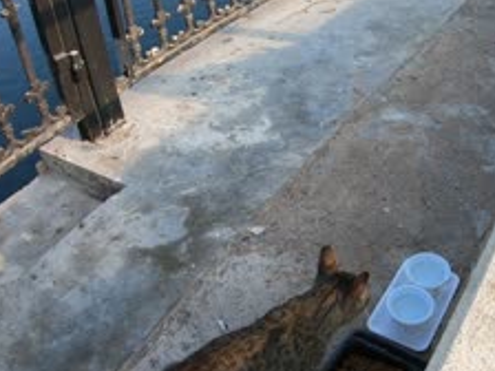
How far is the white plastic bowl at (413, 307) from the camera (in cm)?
251.4
